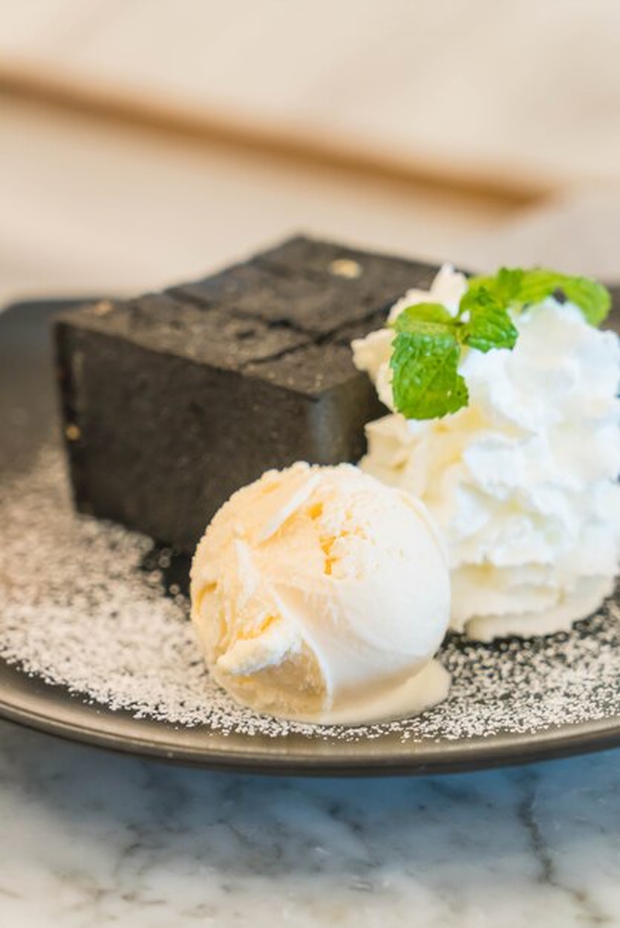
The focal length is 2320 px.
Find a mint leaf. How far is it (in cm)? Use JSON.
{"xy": [546, 286], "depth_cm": 52.7}
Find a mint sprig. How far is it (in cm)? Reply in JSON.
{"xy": [475, 331], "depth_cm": 50.8}
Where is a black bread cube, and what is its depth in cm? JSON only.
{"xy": [221, 383], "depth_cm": 53.1}
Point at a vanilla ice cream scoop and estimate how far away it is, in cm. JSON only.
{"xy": [322, 598], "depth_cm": 46.7}
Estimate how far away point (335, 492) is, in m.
0.48
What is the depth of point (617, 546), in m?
0.53
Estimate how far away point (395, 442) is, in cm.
52.4
